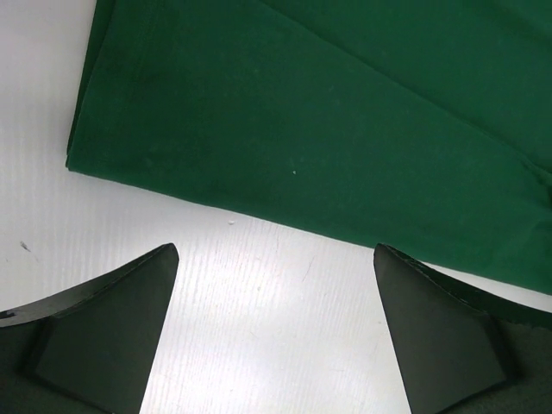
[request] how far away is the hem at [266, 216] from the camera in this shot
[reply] 25.9 cm.
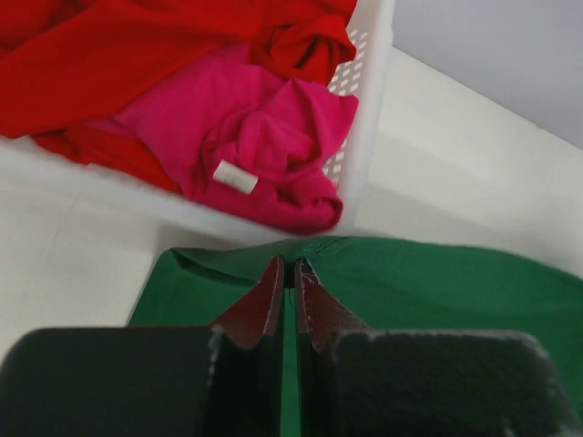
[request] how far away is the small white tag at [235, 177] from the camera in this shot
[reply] 22.1 cm.
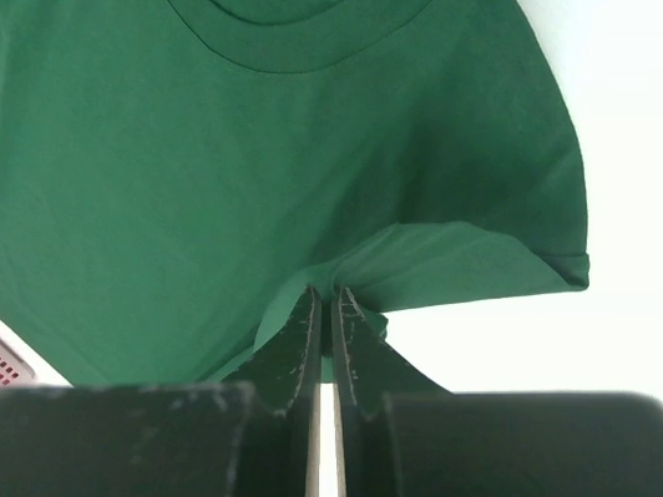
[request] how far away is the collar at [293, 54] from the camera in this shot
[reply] 24.4 cm.
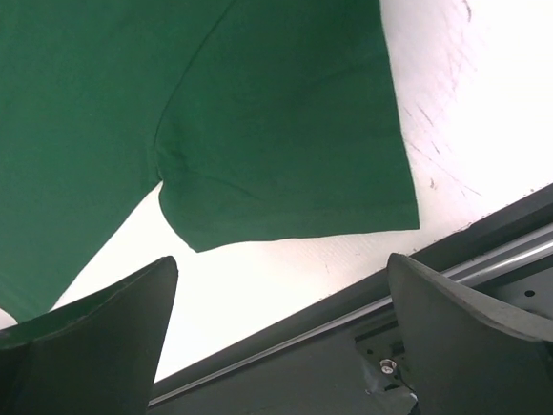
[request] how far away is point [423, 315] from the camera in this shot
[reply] 11.0 cm.
